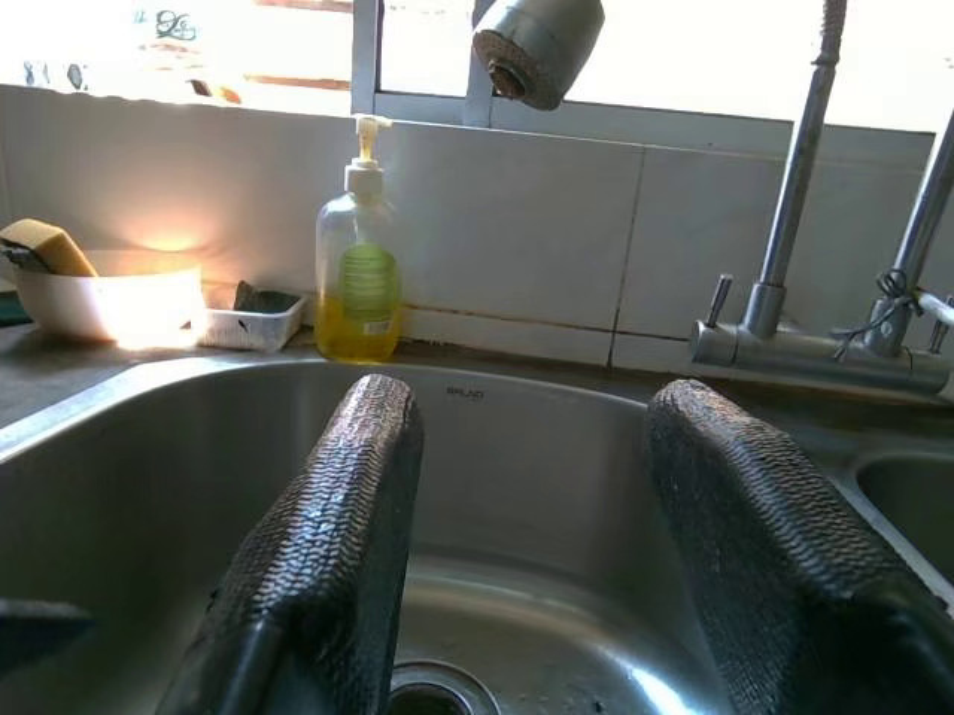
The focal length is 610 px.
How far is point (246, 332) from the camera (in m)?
0.473
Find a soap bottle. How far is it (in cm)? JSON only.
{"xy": [357, 276], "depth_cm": 46.0}
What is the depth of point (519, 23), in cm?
25.4
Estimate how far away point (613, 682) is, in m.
0.440
